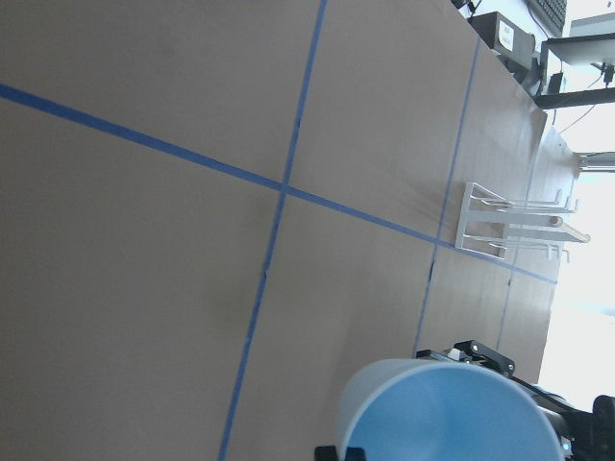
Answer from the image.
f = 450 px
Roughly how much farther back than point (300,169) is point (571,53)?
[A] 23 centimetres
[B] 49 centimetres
B
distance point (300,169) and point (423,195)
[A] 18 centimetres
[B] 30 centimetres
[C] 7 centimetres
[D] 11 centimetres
B
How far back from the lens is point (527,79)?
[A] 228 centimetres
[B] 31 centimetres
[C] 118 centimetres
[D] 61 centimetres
C
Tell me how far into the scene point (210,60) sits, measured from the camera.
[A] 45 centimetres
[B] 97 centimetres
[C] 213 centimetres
A
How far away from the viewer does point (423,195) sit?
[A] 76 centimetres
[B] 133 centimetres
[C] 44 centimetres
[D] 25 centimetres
A
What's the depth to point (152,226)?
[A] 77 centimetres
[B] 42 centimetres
B
